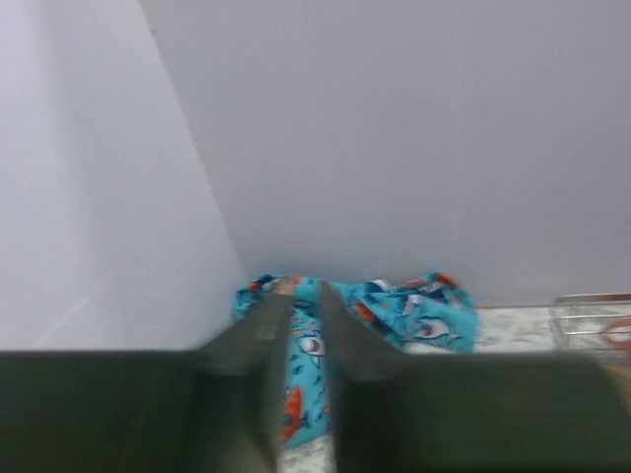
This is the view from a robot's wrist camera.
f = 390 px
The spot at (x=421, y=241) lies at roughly 633 mm from the camera.
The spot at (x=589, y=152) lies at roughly 514 mm from the camera.
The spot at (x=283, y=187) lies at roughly 610 mm from the camera.
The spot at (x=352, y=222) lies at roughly 629 mm from the camera.
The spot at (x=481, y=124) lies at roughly 514 mm from the camera.
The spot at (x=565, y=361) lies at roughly 34 mm from the camera.
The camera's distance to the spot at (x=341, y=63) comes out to 495 mm.
